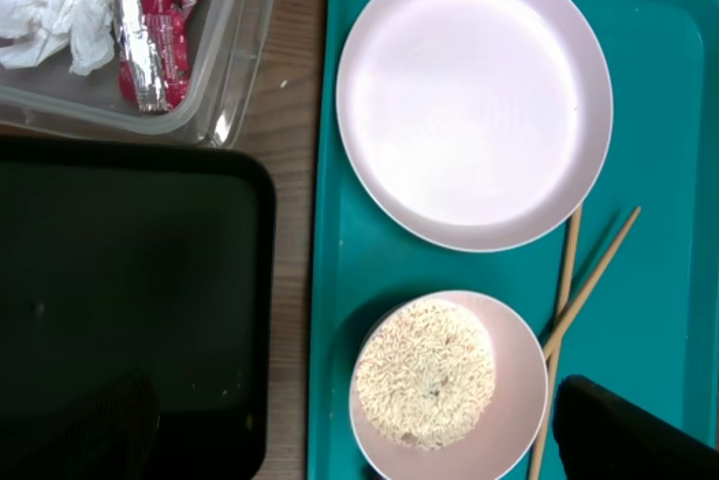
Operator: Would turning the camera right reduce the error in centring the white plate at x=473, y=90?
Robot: Yes.
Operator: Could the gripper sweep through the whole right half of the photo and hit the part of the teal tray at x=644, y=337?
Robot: Yes.
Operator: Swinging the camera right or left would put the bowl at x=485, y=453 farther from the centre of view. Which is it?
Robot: Left.
